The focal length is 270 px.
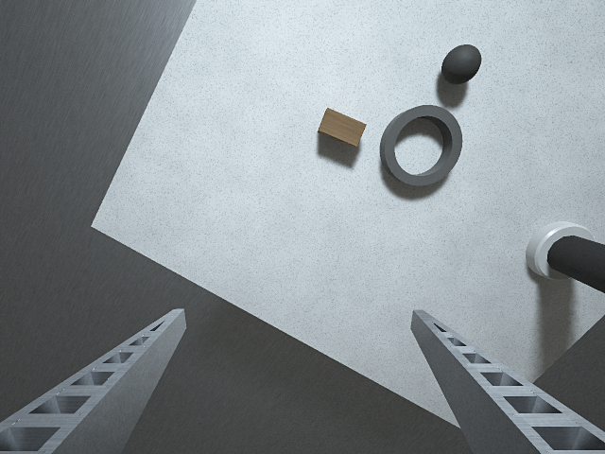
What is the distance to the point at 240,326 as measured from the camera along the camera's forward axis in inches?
54.75

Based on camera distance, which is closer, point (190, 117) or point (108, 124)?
point (190, 117)

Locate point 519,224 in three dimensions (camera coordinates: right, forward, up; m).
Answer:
(0.330, 0.416, 0.004)

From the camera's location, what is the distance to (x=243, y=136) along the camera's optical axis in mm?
378

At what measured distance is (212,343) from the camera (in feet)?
4.642

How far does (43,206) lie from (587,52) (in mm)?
1755

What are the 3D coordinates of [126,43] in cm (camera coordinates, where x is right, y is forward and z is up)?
(-67.9, 105.5, 70.8)

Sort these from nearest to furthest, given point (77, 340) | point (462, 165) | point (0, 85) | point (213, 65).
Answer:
point (213, 65) → point (462, 165) → point (0, 85) → point (77, 340)

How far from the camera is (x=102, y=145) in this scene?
115.2cm

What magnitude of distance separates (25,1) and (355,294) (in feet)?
5.152

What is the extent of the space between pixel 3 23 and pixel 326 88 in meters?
1.462

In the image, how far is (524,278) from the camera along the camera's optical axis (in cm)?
44.0

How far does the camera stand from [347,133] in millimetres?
348

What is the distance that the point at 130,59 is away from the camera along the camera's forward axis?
42.13 inches

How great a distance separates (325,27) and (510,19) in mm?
234

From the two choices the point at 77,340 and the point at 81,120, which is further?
the point at 77,340

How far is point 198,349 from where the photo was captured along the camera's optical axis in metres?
1.423
